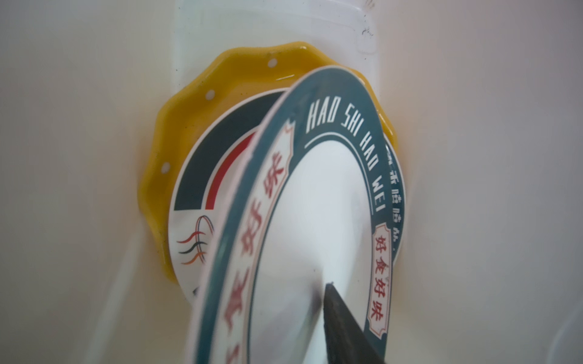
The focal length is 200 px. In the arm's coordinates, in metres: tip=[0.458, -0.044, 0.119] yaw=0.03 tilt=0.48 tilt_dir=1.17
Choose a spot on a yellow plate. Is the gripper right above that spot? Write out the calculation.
Yellow plate: pixel (189, 126)
Where the gripper would land: (289, 294)
Gap right in the picture ≈ -0.055 m
Gap up in the picture ≈ 0.081 m
Picture right, in the arm's axes = (cos(yaw), sin(yaw)) = (cos(0.03), sin(0.03)) = (1.000, 0.030)
Picture up, in the arm's axes = (-sin(yaw), cos(yaw)) = (-0.030, 1.000)
Move = gap right × picture right + gap up × picture up = -0.055 × (1.000, 0.030) + 0.081 × (-0.030, 1.000) = (-0.057, 0.079) m
New position = tip + move = (0.458, -0.044) + (-0.057, 0.079) = (0.401, 0.035) m
Distance to move = √((-0.057)² + 0.079²) = 0.097 m
Lined up (within 0.02 m)? 0.097 ≥ 0.02, so no
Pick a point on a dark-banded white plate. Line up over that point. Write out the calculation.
Dark-banded white plate: pixel (195, 176)
Where the gripper would land: (289, 294)
Gap right in the picture ≈ -0.050 m
Gap up in the picture ≈ 0.051 m
Picture right, in the arm's axes = (cos(yaw), sin(yaw)) = (cos(0.03), sin(0.03)) = (1.000, 0.030)
Picture up, in the arm's axes = (-sin(yaw), cos(yaw)) = (-0.030, 1.000)
Move = gap right × picture right + gap up × picture up = -0.050 × (1.000, 0.030) + 0.051 × (-0.030, 1.000) = (-0.052, 0.049) m
New position = tip + move = (0.458, -0.044) + (-0.052, 0.049) = (0.406, 0.005) m
Distance to move = √((-0.052)² + 0.049²) = 0.071 m
Lined up before the move (within 0.02 m)? 0.071 ≥ 0.02, so no
